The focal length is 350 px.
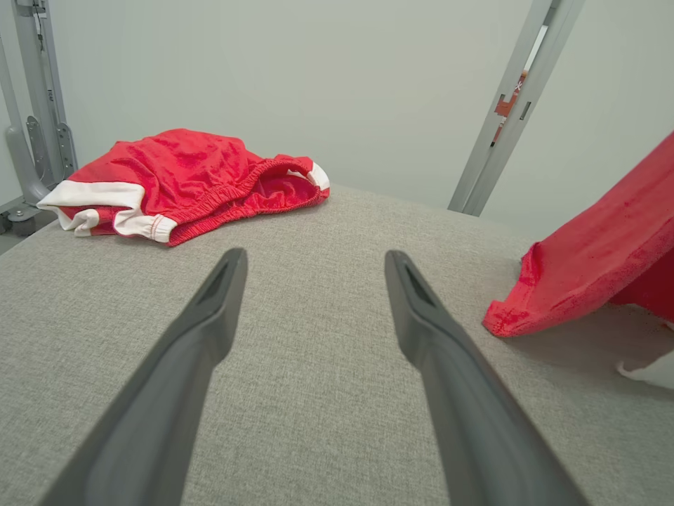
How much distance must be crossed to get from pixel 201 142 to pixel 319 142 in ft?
1.35

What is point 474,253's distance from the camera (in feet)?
1.25

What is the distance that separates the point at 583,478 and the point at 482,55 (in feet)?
2.19

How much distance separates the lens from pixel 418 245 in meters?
0.37

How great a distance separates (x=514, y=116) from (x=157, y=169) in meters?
0.67

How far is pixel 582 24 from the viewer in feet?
1.96

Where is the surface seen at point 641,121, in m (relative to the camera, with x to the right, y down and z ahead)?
(0.578, -0.250, 0.667)

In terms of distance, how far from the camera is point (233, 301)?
0.09 m

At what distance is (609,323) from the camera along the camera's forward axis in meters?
0.33

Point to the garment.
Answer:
[628, 232]

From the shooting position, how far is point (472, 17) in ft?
1.98

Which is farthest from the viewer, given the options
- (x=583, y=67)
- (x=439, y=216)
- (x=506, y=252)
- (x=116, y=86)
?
(x=116, y=86)

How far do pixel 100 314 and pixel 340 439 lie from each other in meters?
0.18

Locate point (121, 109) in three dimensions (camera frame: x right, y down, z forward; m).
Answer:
(-0.520, -0.347, 0.759)

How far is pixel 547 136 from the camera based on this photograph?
0.70 meters

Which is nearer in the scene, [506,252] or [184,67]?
[506,252]

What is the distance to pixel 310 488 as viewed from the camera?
174mm

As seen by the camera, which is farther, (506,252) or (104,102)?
(104,102)
